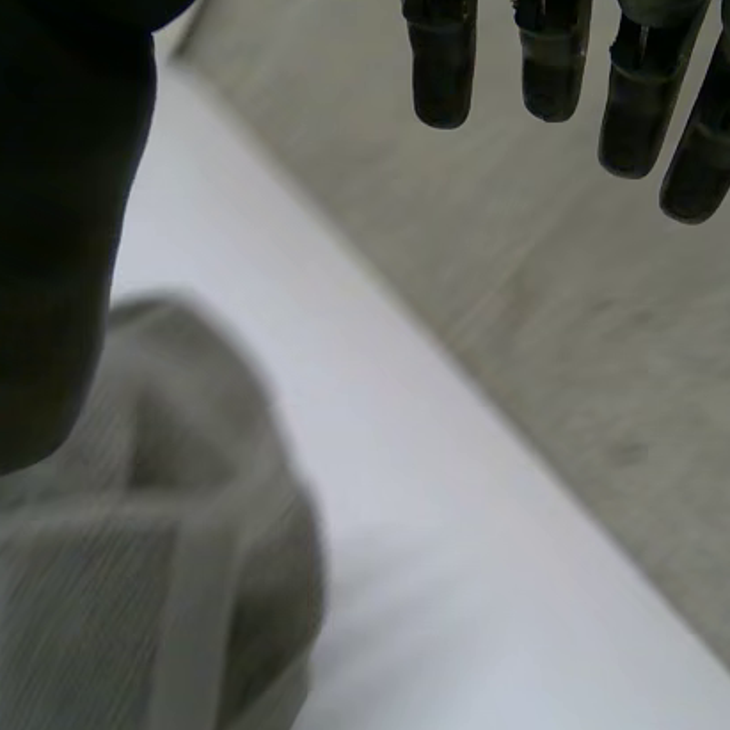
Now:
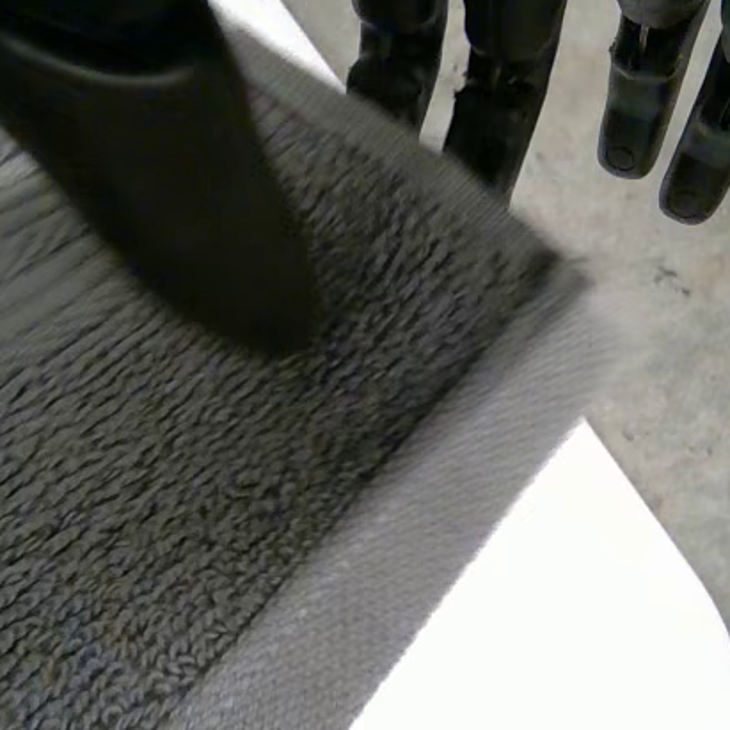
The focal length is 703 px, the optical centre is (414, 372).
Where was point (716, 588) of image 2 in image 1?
out of view
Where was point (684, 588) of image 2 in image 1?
out of view
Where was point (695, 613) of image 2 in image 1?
out of view
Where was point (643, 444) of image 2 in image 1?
out of view
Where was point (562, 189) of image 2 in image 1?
[728, 535]
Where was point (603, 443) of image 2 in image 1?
out of view
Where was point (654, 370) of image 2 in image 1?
out of view
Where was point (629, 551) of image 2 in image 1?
out of view
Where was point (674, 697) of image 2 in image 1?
out of view
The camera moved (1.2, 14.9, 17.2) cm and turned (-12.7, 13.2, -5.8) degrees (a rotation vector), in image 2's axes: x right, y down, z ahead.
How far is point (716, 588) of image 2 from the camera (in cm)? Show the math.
In image 1: out of view, so can't triangulate
Depth by eye ≈ 51.5 cm
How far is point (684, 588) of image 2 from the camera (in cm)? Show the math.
In image 1: out of view, so can't triangulate
Depth by eye ≈ 46.9 cm
